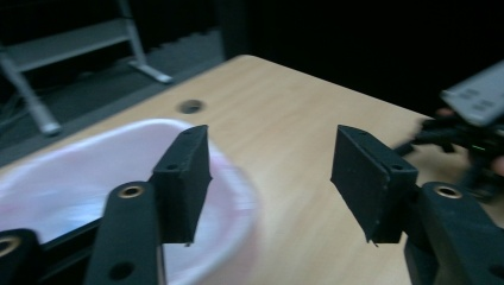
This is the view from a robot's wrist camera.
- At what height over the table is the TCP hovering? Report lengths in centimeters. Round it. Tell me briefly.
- The tool tip's height over the table is 20 cm.
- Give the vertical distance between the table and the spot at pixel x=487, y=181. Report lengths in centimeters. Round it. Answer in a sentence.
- Relative to the table, the height of the spot at pixel x=487, y=181 is 6 cm.
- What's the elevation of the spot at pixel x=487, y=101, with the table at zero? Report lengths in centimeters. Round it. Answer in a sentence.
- Relative to the table, the height of the spot at pixel x=487, y=101 is 13 cm.
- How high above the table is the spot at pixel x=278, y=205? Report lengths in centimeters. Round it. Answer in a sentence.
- Measured up from the table, the spot at pixel x=278, y=205 is at 0 cm.
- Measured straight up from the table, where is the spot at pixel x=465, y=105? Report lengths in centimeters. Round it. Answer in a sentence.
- Relative to the table, the height of the spot at pixel x=465, y=105 is 12 cm.
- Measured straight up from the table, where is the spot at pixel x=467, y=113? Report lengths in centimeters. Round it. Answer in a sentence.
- Measured up from the table, the spot at pixel x=467, y=113 is at 12 cm.
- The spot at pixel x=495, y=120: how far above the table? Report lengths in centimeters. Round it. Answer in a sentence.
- Measured up from the table, the spot at pixel x=495, y=120 is at 12 cm.
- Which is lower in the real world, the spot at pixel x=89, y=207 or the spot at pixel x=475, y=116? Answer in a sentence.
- Of the spot at pixel x=89, y=207 and the spot at pixel x=475, y=116, the spot at pixel x=89, y=207 is lower.
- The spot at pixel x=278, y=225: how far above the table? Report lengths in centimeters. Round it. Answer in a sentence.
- Relative to the table, the height of the spot at pixel x=278, y=225 is 0 cm.
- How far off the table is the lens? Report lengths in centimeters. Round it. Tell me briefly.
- The camera is 27 cm above the table.
